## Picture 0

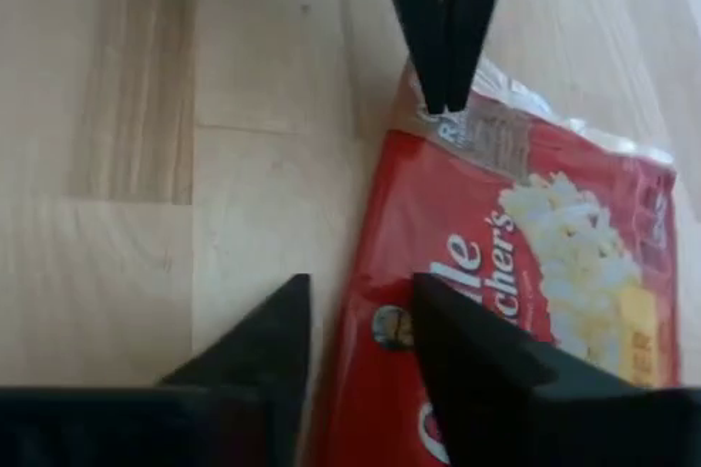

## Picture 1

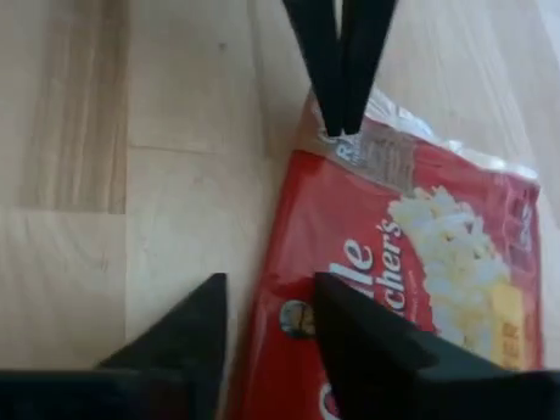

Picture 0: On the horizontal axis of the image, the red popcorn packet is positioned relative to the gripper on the right.
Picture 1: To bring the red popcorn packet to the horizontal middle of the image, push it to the left.
